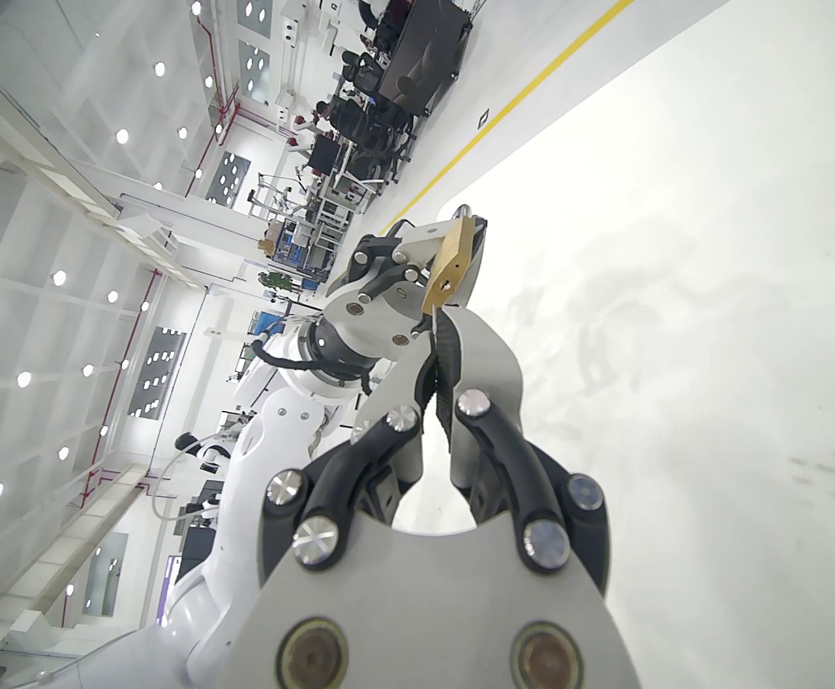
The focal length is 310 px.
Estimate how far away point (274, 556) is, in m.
0.061
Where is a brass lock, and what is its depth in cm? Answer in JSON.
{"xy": [450, 263], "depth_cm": 16.3}
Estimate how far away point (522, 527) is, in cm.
6.2
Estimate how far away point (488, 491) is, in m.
0.079
